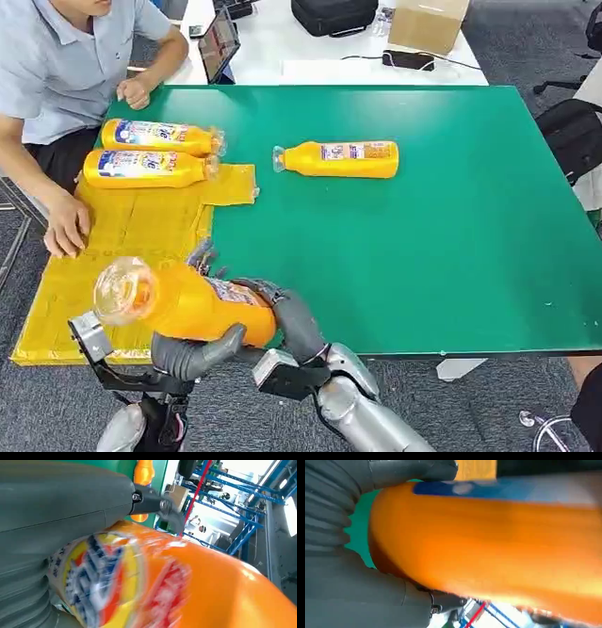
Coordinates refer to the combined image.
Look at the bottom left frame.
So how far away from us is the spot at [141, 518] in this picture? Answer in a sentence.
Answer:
Measured from the camera, the spot at [141, 518] is 0.640 m away.
